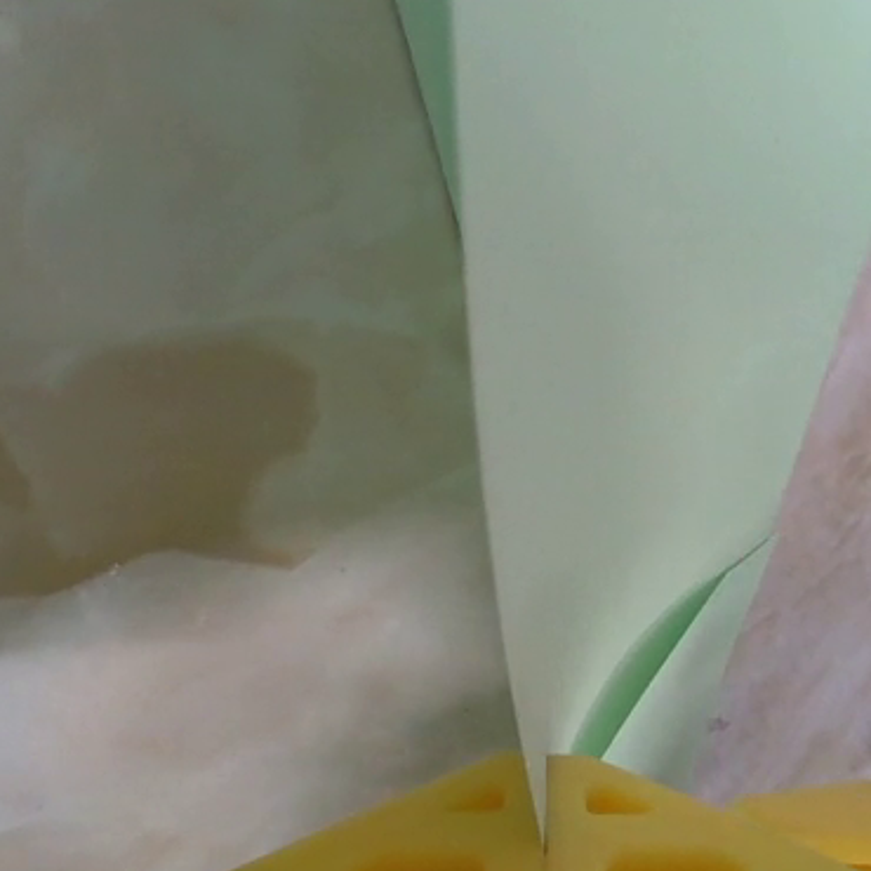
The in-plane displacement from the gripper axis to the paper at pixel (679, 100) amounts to 1.6 centimetres to the right and 6.2 centimetres up.
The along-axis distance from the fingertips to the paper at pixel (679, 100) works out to 5.2 centimetres.
